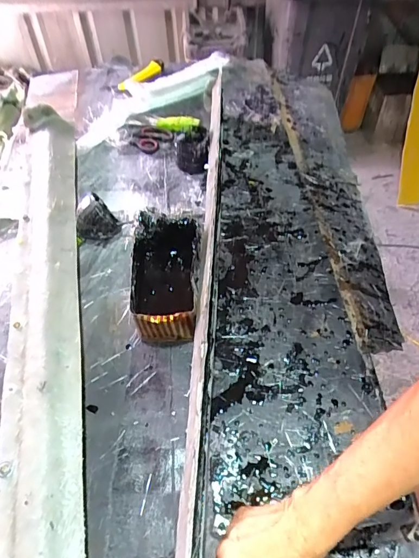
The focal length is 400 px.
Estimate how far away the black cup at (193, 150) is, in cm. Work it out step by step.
Edge pixels: (193, 128), (193, 174)
Physical span ≈ 9.9 cm
Span in pixels = 174 − 128 = 46 px
Distance from the camera = focal length × physical span / span in pixels = 400 × 9.9 / 46 = 86.1 cm
